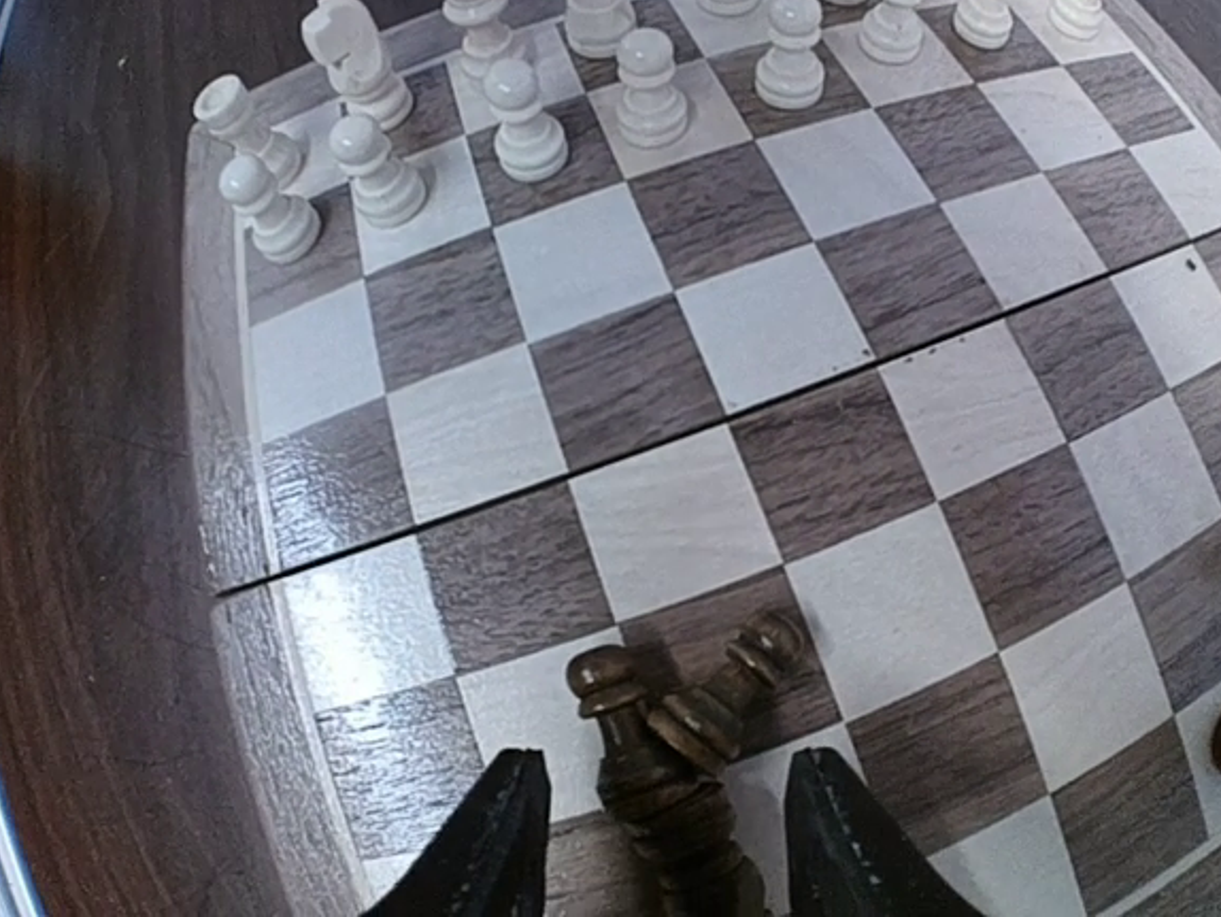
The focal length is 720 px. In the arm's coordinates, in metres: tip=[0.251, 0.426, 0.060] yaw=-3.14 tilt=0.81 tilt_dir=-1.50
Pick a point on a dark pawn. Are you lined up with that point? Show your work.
Dark pawn: at (698, 720)
Going straight down, the gripper lands at: (669, 780)
Gap right in the picture ≈ 0.004 m
Gap up in the picture ≈ 0.009 m
Picture right, in the arm's axes = (cos(yaw), sin(yaw)) = (cos(-3.14), sin(-3.14)) = (-1.000, -0.002)
Picture up, in the arm's axes = (-sin(yaw), cos(yaw)) = (0.002, -1.000)
Move = gap right · picture right + gap up · picture up = 0.004 · (-1.000, -0.002) + 0.009 · (0.002, -1.000) = (-0.004, -0.009) m
New position = tip + move = (0.251, 0.426) + (-0.004, -0.009) = (0.247, 0.417) m
Length of the move = √((-0.004)² + (-0.009)²) = 0.010 m
Lined up (within 0.02 m)? 0.010 < 0.02, so yes
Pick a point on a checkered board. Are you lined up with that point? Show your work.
Checkered board: at (934, 362)
Going straight down, the gripper lands at: (669, 780)
Gap right in the picture ≈ 0.051 m
Gap up in the picture ≈ 0.071 m
Picture right, in the arm's axes = (cos(yaw), sin(yaw)) = (cos(-3.14), sin(-3.14)) = (-1.000, -0.002)
Picture up, in the arm's axes = (-sin(yaw), cos(yaw)) = (0.002, -1.000)
Move = gap right · picture right + gap up · picture up = 0.051 · (-1.000, -0.002) + 0.071 · (0.002, -1.000) = (-0.051, -0.071) m
New position = tip + move = (0.251, 0.426) + (-0.051, -0.071) = (0.200, 0.355) m
Length of the move = √((-0.051)² + (-0.071)²) = 0.087 m
Lined up (within 0.02 m)? 0.087 ≥ 0.02, so no
